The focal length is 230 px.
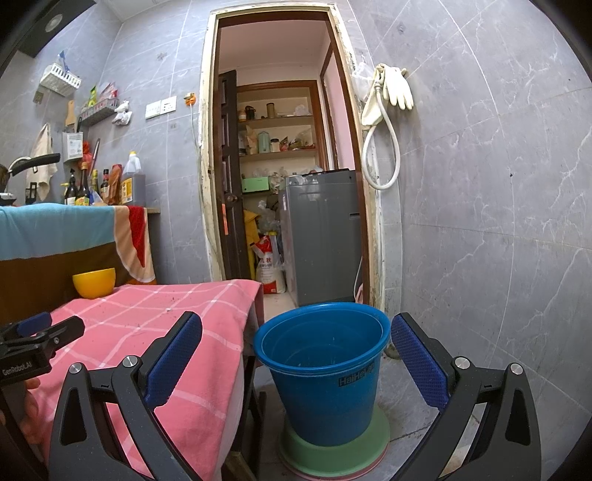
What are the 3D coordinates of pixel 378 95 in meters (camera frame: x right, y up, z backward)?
(0.333, 0.597, -0.707)

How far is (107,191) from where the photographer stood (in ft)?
2.275

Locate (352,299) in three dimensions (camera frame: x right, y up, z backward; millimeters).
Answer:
(369, -334, -1384)

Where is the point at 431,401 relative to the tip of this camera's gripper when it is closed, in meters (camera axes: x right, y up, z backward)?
(0.054, -0.025, 0.067)

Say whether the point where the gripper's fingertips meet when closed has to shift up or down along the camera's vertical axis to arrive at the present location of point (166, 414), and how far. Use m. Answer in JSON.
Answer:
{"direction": "down", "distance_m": 0.125}

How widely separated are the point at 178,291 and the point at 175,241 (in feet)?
1.549

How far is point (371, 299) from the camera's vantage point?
3.371 feet

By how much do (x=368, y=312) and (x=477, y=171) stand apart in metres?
0.477

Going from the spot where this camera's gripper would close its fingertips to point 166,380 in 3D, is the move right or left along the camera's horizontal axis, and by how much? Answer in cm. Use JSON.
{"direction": "left", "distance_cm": 5.2}

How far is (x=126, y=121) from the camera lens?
0.760 m

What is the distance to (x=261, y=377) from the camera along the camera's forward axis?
32.26 inches

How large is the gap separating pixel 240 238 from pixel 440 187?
1.424 meters

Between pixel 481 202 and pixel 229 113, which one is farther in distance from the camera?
pixel 229 113

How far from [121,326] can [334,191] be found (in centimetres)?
122.5

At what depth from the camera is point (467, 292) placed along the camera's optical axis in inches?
20.69

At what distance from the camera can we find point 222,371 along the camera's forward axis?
23.5 centimetres

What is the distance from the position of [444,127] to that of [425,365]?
74.6 cm

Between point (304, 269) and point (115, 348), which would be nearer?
point (115, 348)

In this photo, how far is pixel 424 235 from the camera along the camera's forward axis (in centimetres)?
75.5

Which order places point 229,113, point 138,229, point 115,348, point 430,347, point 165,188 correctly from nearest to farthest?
point 430,347
point 115,348
point 138,229
point 165,188
point 229,113

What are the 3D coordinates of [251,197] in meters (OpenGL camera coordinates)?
(-0.378, 0.447, -1.977)

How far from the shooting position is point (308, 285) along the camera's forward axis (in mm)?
1341

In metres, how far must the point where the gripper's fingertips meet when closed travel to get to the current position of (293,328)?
0.421

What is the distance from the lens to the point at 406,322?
9.7cm

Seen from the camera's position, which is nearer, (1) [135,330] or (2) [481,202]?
(1) [135,330]

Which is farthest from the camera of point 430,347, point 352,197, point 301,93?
point 301,93

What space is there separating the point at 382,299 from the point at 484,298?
56.3 centimetres
